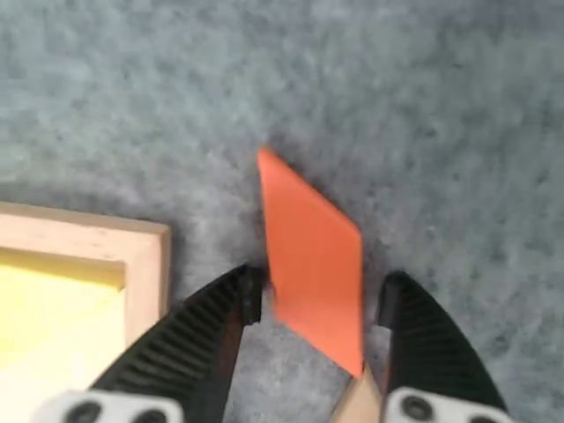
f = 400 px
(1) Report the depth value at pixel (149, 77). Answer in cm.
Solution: approximately 10.3 centimetres
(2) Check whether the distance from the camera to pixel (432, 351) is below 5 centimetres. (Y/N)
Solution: N
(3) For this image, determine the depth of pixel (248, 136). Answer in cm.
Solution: approximately 10.7 centimetres
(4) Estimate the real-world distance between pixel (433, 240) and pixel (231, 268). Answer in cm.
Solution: approximately 5.9 centimetres
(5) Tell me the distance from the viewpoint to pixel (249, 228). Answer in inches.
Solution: approximately 4.5 inches
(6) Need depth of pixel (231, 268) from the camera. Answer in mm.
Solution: approximately 119 millimetres
